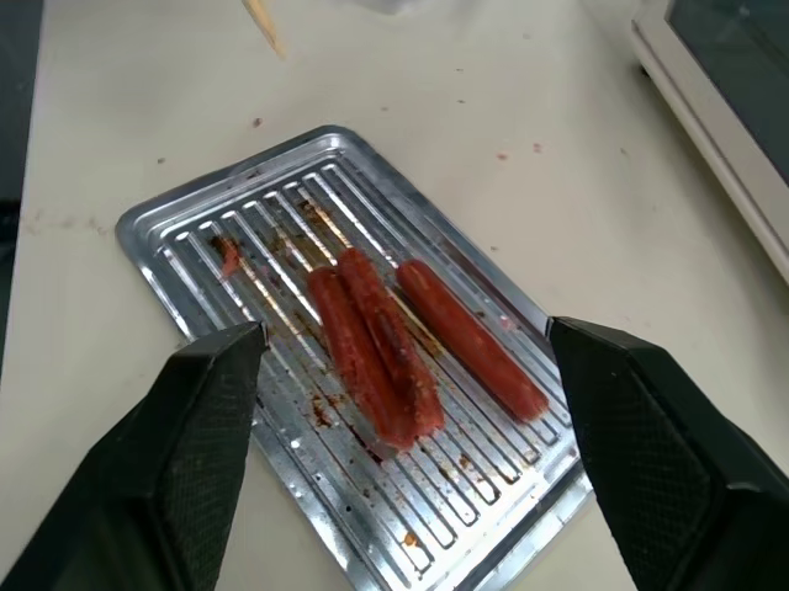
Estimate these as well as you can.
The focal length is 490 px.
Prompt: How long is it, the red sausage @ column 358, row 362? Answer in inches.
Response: 3.6

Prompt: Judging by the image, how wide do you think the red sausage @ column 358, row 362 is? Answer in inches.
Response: 0.7

